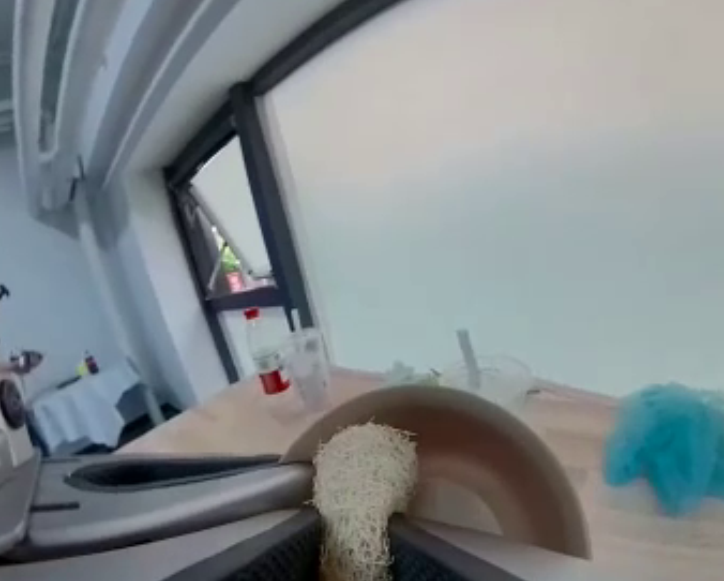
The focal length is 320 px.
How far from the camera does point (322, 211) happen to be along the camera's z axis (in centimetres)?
116.0

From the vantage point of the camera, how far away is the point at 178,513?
0.207 feet

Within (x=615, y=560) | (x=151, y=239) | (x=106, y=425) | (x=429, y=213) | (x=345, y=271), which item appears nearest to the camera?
(x=615, y=560)

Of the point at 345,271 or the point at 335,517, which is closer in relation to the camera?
the point at 335,517

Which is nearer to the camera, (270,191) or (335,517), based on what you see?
(335,517)

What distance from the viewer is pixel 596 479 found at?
0.930ft

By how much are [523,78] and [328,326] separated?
1047mm

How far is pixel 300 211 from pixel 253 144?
315 millimetres

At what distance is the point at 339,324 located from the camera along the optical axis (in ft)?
4.147

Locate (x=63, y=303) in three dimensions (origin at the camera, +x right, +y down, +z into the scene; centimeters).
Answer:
(-212.0, 1.1, 181.6)

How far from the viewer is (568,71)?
2.002 ft

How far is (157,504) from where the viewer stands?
63mm

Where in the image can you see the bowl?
(506, 442)

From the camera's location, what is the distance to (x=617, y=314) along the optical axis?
668 mm

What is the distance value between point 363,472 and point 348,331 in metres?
1.155

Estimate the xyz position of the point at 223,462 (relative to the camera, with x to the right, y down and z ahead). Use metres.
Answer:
(-0.055, 0.066, 0.109)

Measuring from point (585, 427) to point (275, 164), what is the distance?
49.94 inches

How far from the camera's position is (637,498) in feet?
0.779
